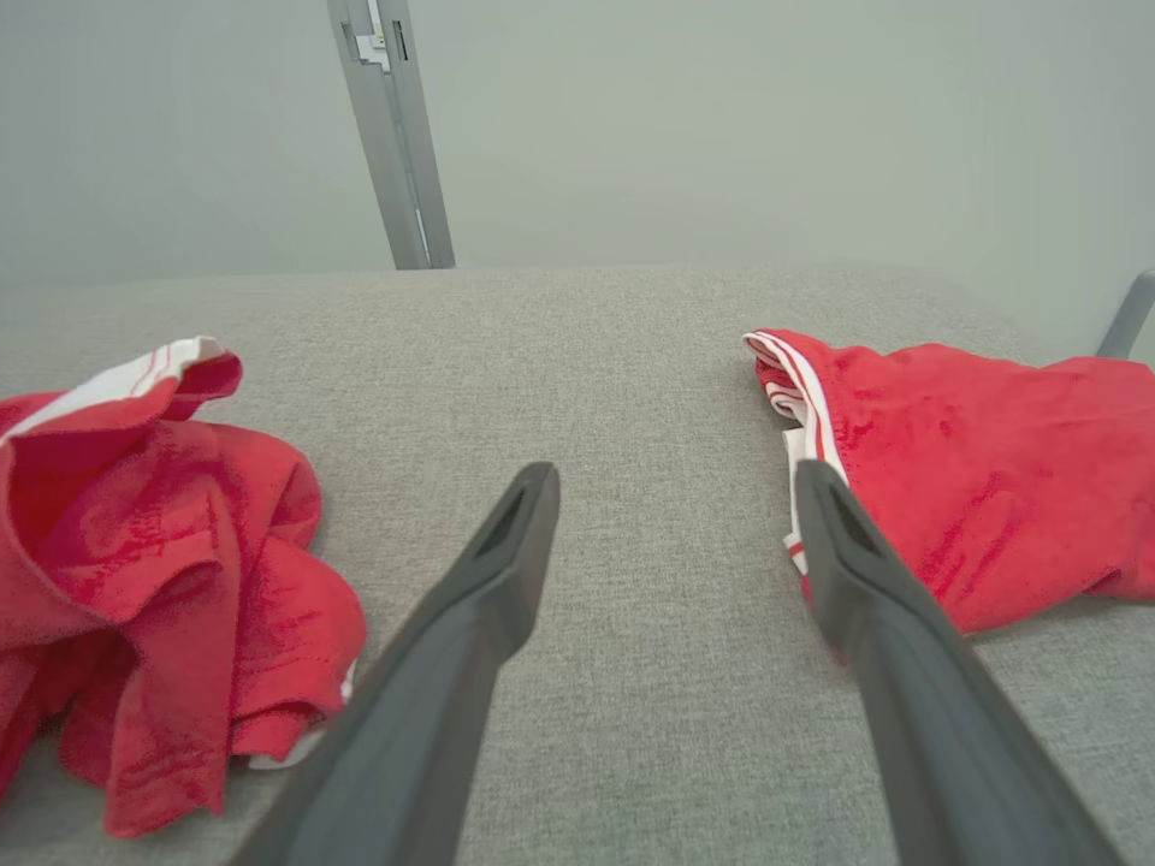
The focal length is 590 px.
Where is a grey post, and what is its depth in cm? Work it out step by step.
Position in the image: (390, 134)
Opposite edges: (361, 139), (429, 127)
Span in pixels = √((429 - 361)² + (139 - 127)²) = 69 px
Physical span ≈ 7.4 cm
Distance from the camera = focal length · physical span / span in pixels = 590 · 7.4 / 69 = 63.3 cm
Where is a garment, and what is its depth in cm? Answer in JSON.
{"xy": [66, 577], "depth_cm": 12.9}
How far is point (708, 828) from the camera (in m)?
0.15
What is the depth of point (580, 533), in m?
0.22
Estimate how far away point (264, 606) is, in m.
0.17
